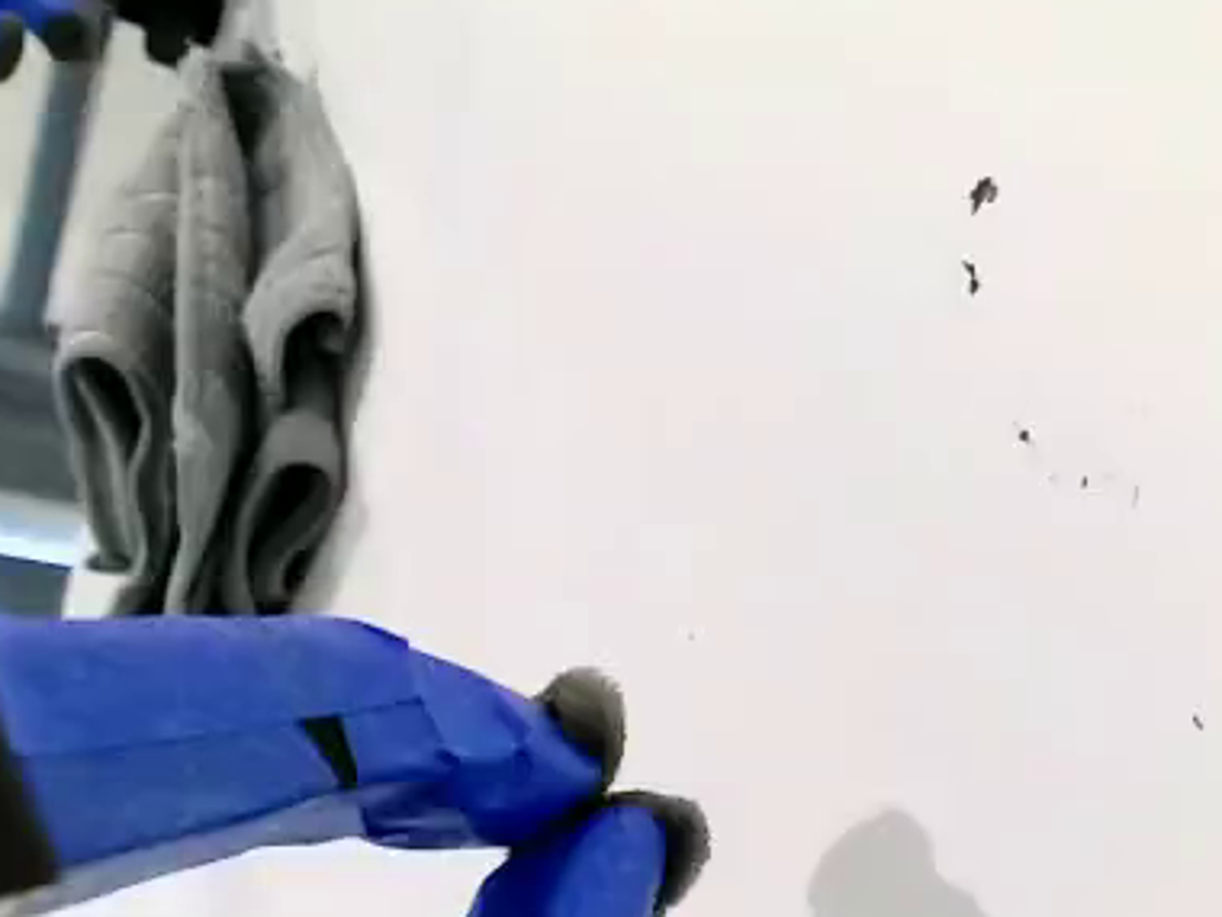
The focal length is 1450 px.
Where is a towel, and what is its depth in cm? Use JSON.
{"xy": [210, 333], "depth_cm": 34.3}
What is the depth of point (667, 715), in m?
0.193
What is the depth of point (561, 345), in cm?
24.0
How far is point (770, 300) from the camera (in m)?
0.184
